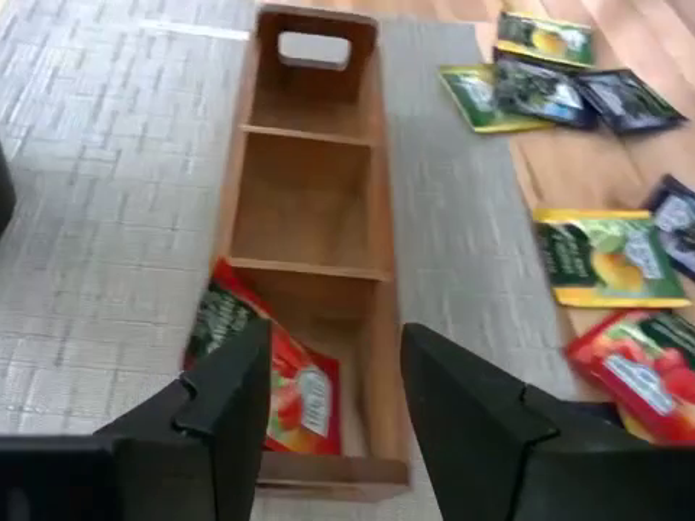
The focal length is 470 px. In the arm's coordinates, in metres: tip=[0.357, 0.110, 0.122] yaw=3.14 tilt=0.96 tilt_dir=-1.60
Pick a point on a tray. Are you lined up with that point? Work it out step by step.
Tray: at (310, 203)
Going straight down, the gripper lands at: (325, 430)
Offset right in the picture ≈ -0.003 m
Offset up in the picture ≈ 0.134 m
Picture right, in the arm's axes = (cos(yaw), sin(yaw)) = (cos(3.14), sin(3.14)) = (-1.000, 0.002)
Picture up, in the arm's axes = (-sin(yaw), cos(yaw)) = (-0.002, -1.000)
Move = offset right * picture right + offset up * picture up = -0.003 * (-1.000, 0.002) + 0.134 * (-0.002, -1.000) = (0.003, -0.134) m
Goal = tip + move = (0.357, 0.110) + (0.003, -0.134) = (0.360, -0.024) m
Distance to move = sqrt(0.003^2 + (-0.134)^2) = 0.134 m
Lined up (within 0.02 m)? 0.134 >= 0.02, so no
